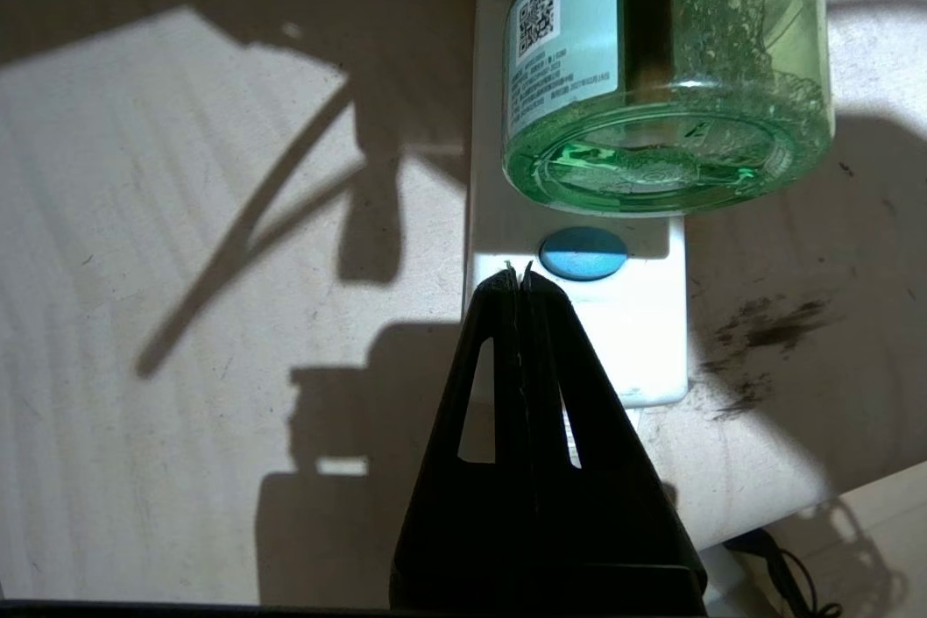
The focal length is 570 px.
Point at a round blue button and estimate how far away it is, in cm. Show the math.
Location: (583, 253)
Edges: (537, 254), (627, 254)
Span in pixels = 627 - 537 = 90 px
Actual span ≈ 2.3 cm
Distance = focal length · actual span / span in pixels = 570 · 2.3 / 90 = 14.6 cm
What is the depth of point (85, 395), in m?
0.17
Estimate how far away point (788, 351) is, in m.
0.17
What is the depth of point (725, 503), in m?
0.17
